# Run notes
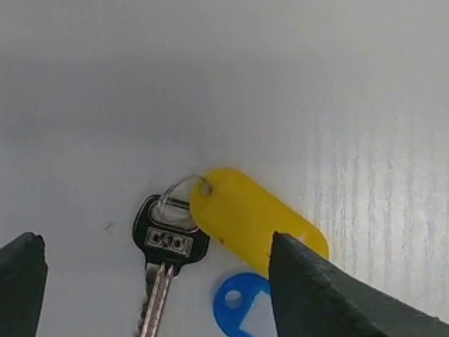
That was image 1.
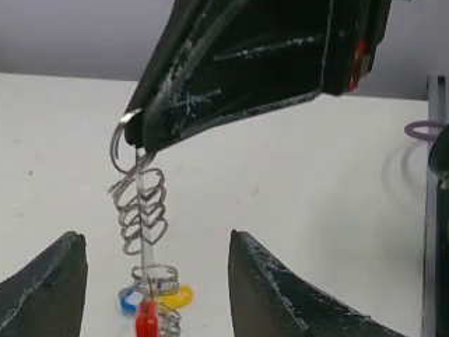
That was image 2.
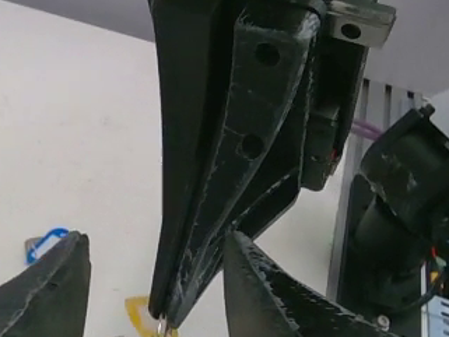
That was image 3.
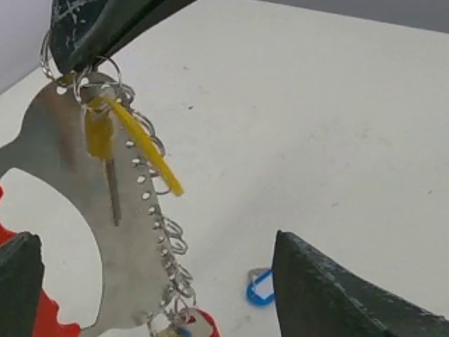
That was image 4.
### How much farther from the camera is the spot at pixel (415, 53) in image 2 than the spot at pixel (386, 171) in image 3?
29.3 cm

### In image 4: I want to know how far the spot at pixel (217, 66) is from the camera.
~64.5 cm

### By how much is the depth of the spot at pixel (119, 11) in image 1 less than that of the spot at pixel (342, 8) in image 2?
3.6 cm

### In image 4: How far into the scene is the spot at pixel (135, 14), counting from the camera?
~16.4 cm

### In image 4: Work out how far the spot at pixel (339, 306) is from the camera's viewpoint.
~9.7 cm

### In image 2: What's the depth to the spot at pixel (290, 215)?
~56.3 cm

